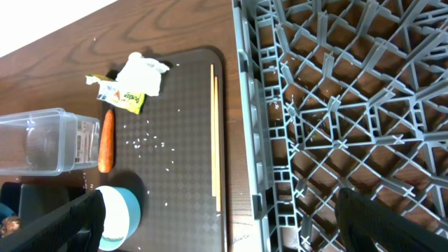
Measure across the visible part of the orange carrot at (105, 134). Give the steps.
True size ≈ 13.0 cm
Endpoints: (105, 172), (106, 113)
Size in the image = √((106 - 105)² + (172 - 113)²) = 59 px
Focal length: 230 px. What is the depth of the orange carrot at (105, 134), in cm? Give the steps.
Depth = focal length × true size / size in the image = 230 × 13.0 / 59 = 50.7 cm
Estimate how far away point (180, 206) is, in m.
0.427
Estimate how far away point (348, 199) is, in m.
0.084
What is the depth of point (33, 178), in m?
0.608
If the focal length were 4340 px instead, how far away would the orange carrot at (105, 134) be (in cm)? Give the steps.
Depth = focal length × true size / size in the image = 4340 × 13.0 / 59 = 956.3 cm
